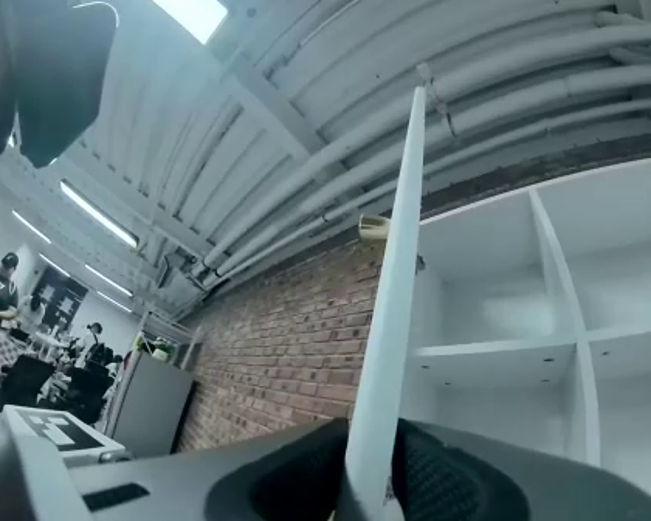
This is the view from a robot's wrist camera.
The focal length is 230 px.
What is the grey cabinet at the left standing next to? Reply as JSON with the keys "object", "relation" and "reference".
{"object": "grey cabinet", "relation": "next to", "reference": "brick wall"}
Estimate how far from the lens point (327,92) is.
About 125.4 centimetres from the camera.
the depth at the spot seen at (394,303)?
About 10.1 centimetres from the camera.
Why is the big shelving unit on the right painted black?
The shelving unit on the right is actually white, not black.
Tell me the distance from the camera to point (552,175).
About 65.5 centimetres from the camera.
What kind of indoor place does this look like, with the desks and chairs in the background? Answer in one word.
Office
